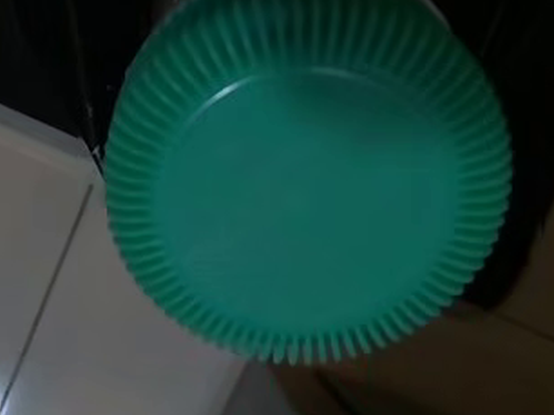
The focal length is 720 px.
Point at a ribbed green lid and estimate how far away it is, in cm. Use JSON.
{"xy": [308, 158], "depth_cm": 6.4}
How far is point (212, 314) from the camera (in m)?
0.073
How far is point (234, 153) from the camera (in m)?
0.064
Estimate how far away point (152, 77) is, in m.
0.063
